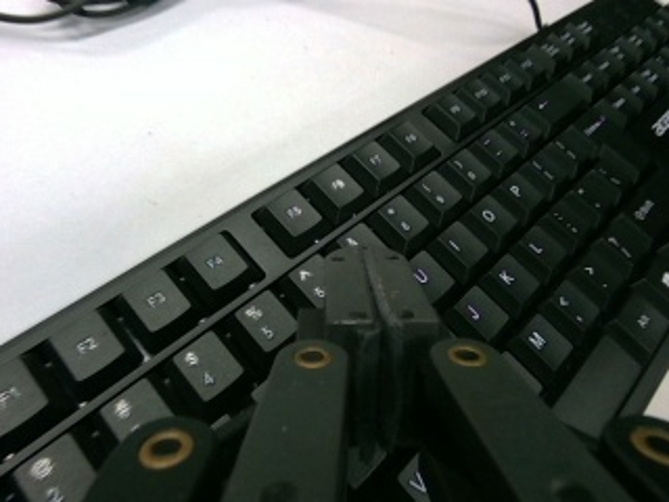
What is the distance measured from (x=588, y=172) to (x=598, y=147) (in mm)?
18

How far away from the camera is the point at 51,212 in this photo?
0.485 feet

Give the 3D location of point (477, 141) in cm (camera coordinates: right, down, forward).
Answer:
(5.5, -4.2, 17.5)

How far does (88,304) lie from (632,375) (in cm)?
15.8

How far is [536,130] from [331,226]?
10.1 centimetres

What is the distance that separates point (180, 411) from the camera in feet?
0.350

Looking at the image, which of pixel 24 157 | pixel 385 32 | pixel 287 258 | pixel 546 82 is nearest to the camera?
pixel 287 258

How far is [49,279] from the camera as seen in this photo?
0.448 ft

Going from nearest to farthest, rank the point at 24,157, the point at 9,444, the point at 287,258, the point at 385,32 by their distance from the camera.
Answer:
the point at 9,444, the point at 287,258, the point at 24,157, the point at 385,32

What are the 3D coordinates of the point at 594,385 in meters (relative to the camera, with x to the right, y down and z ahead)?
(0.077, 0.040, 0.135)

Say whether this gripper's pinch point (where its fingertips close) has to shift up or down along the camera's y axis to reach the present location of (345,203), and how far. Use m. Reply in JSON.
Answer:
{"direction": "up", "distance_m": 0.022}

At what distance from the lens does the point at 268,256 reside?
0.134 metres

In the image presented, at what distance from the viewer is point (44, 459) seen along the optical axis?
0.312 feet

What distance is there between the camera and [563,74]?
218 mm

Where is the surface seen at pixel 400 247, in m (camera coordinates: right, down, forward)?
(0.021, -0.001, 0.145)

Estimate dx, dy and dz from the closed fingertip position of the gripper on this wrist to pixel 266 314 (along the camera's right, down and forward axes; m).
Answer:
(-0.025, 0.010, 0.008)

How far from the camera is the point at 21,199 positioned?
148mm

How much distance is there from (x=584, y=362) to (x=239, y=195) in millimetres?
126

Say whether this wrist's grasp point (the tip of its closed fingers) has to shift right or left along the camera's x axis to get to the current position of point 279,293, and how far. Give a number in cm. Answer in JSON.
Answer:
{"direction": "left", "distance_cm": 2.3}

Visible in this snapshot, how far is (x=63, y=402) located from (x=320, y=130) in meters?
0.137

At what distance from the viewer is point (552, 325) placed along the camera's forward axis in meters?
0.141

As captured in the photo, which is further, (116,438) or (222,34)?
(222,34)

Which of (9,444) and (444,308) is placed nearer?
(9,444)

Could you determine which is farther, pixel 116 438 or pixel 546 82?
pixel 546 82

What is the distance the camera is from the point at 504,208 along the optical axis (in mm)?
161

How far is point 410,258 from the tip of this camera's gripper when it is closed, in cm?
4.0

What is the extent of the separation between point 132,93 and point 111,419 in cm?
13.4
